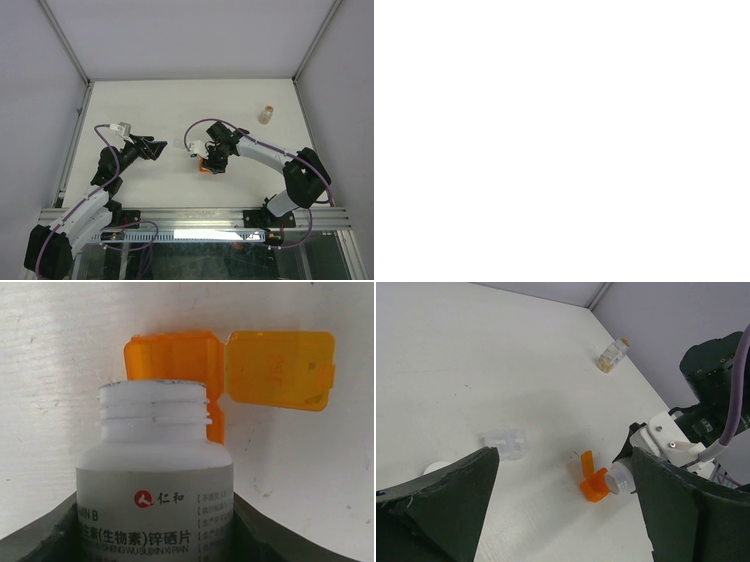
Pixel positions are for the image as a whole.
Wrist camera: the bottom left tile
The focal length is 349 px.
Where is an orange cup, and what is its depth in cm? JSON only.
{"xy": [173, 359], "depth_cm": 13.7}
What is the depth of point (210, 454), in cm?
9.9
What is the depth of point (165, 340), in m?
0.135
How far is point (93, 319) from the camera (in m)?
0.154
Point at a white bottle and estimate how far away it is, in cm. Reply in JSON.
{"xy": [155, 501], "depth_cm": 9.1}
